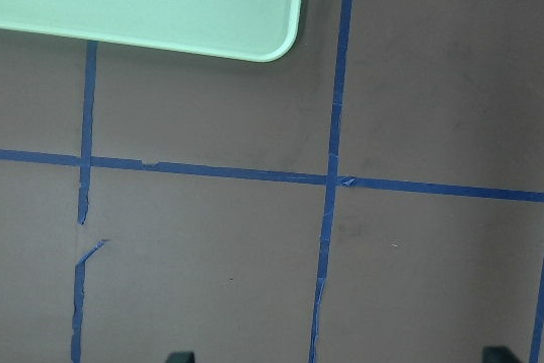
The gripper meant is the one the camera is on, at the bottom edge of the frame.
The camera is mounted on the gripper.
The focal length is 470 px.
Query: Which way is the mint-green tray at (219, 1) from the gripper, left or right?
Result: left
